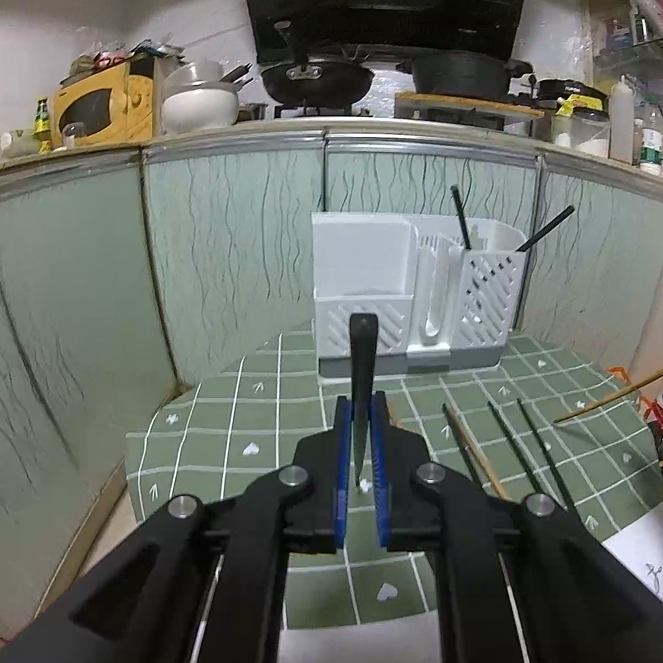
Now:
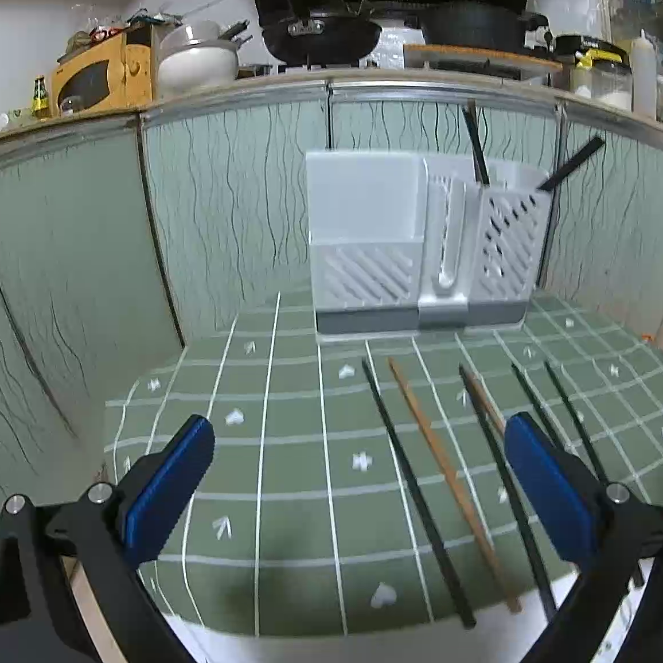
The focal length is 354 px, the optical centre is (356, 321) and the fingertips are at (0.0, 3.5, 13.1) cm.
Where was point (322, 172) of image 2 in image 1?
[324, 236]
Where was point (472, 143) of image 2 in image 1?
[456, 205]
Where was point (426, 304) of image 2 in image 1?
[414, 351]
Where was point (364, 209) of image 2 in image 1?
[362, 268]
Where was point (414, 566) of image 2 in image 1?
[411, 568]
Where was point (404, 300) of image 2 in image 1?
[395, 349]
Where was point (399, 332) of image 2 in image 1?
[390, 375]
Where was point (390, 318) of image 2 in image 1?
[382, 363]
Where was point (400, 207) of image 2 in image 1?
[392, 268]
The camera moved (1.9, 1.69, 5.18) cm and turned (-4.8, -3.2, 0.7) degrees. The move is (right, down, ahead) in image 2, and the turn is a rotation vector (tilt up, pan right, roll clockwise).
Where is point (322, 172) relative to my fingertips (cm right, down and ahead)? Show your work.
In image 1: (324, 236)
Lens distortion: too large to triangulate
Depth ≈ 29.5 cm
Right of the camera ≈ -3.1 cm
Down from the camera ≈ -13.3 cm
Offset = (right, down, depth) - fingertips = (-3.1, -13.3, 29.5) - (0.0, 3.5, 13.1) = (-3.1, -16.8, 16.4) cm
Between the fingers? no
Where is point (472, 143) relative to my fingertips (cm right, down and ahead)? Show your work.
In image 1: (456, 205)
Lens distortion: too large to triangulate
Depth ≈ 25.4 cm
Right of the camera ≈ 9.5 cm
Down from the camera ≈ -14.7 cm
Offset = (right, down, depth) - fingertips = (9.5, -14.7, 25.4) - (0.0, 3.5, 13.1) = (9.5, -18.2, 12.3) cm
Between the fingers? no
